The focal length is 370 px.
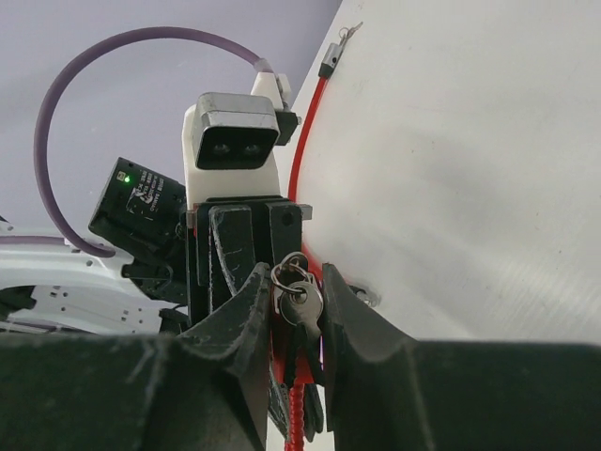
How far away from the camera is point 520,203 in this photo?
0.885 ft

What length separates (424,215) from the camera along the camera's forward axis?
350 mm

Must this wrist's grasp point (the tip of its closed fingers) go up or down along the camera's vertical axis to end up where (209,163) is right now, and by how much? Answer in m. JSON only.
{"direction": "up", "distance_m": 0.054}

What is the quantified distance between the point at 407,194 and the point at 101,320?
1.428 ft

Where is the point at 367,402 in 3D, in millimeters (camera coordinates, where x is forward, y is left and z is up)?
(50, -9, -24)

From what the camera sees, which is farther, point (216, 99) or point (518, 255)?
point (518, 255)

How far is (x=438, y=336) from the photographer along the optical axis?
0.29 metres

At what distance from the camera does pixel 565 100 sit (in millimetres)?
265

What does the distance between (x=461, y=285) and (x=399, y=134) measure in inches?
8.19

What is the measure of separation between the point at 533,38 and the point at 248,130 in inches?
10.90

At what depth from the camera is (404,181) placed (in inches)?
15.43

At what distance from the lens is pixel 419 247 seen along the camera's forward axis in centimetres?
34.3

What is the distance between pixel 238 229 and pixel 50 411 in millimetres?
172

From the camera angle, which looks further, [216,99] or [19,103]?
[19,103]

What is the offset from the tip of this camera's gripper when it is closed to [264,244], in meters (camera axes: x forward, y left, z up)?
(0.063, 0.020, 0.008)

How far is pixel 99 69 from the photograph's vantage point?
0.72 metres

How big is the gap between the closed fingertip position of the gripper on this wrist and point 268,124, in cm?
8.7

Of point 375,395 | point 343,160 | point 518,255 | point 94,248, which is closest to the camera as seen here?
point 375,395

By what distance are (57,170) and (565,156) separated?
856mm

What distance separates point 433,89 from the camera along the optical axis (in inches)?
15.80

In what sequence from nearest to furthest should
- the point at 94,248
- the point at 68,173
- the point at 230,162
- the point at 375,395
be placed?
1. the point at 375,395
2. the point at 230,162
3. the point at 94,248
4. the point at 68,173

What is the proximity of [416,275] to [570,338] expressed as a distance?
0.13 meters

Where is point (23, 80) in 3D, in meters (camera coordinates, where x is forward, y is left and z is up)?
(0.681, 0.523, 0.278)

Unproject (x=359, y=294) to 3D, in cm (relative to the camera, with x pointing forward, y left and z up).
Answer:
(37.7, -5.9, -6.8)

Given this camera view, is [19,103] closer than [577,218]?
No

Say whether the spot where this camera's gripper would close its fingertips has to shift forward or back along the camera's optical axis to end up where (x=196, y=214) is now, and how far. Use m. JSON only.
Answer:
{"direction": "forward", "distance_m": 0.054}

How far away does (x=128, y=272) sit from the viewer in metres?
0.33
